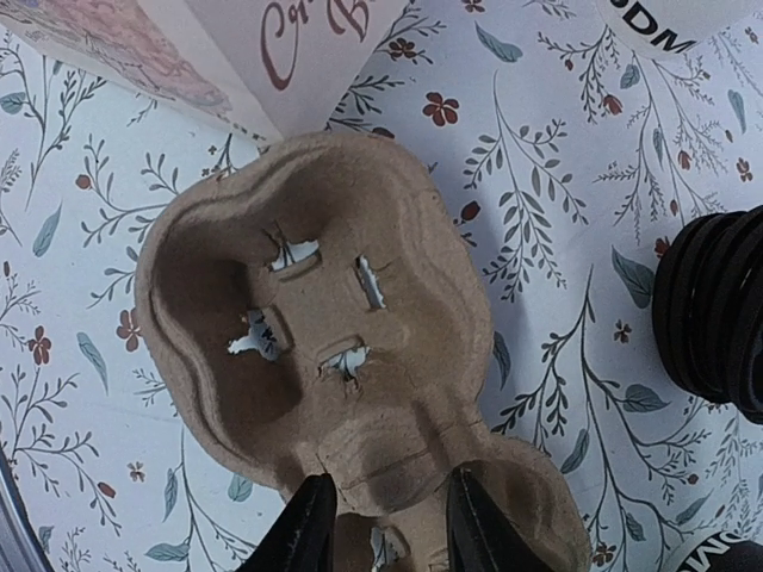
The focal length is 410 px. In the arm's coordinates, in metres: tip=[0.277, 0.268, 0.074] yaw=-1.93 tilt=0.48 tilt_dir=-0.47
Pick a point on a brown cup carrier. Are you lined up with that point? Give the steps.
Brown cup carrier: at (311, 309)
Going straight down, the gripper lands at: (386, 472)
Gap right in the picture ~ -0.025 m
Gap up in the picture ~ 0.045 m
Picture right, in the arm's axes = (cos(yaw), sin(yaw)) = (cos(-1.93), sin(-1.93)) = (-0.352, -0.936)
Picture up, in the arm's axes = (-sin(yaw), cos(yaw)) = (0.936, -0.352)
Move = gap right * picture right + gap up * picture up = -0.025 * (-0.352, -0.936) + 0.045 * (0.936, -0.352) = (0.051, 0.008) m
Goal = tip + move = (0.277, 0.268) + (0.051, 0.008) = (0.328, 0.276) m
Distance to move = sqrt(0.051**2 + 0.008**2) = 0.052 m
Lined up (within 0.02 m)? 0.052 >= 0.02, so no
